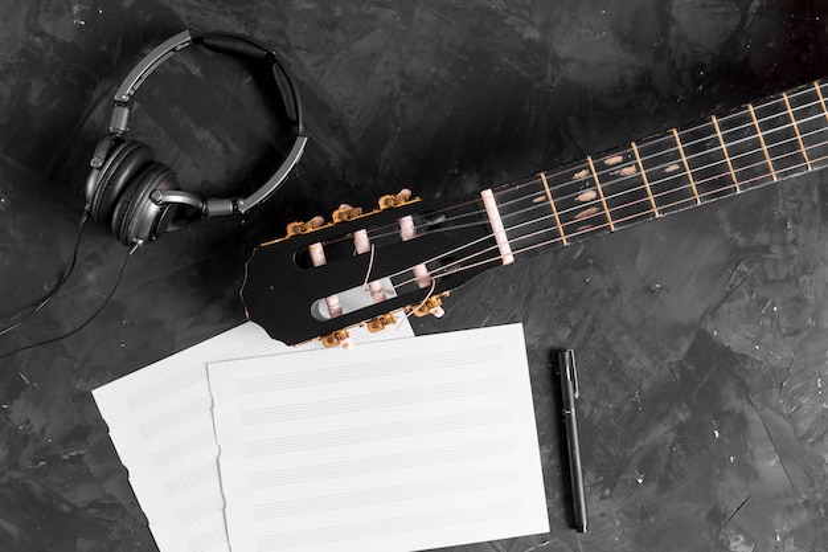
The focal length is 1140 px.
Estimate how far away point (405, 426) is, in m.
0.85
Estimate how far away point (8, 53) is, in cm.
82.7
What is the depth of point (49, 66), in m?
0.83
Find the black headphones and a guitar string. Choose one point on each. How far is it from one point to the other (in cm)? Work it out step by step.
Black headphones: at (152, 182), depth ~ 76.5 cm
Guitar string: at (557, 240), depth ~ 78.3 cm
Gap across the image ~ 27.5 cm
Depth gap = 78.3 - 76.5 = 1.8 cm
Distance = sqrt(gap across the image**2 + depth gap**2) = sqrt(27.5**2 + 1.8**2) = 27.6 cm
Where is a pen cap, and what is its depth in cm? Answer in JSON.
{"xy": [569, 373], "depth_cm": 86.2}
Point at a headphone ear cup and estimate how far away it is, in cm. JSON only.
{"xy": [118, 176], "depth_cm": 76.5}
